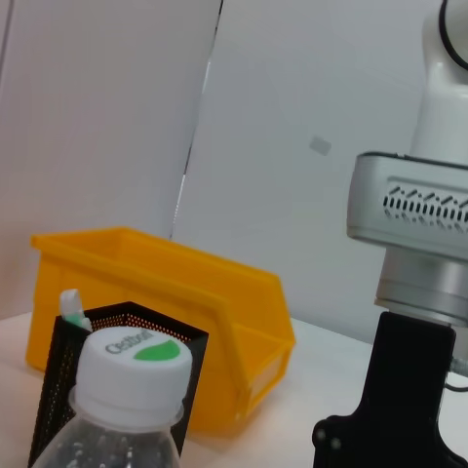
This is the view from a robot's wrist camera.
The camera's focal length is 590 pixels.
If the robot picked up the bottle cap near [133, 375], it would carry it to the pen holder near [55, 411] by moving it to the left in the frame.
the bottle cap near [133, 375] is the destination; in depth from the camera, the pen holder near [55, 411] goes closer
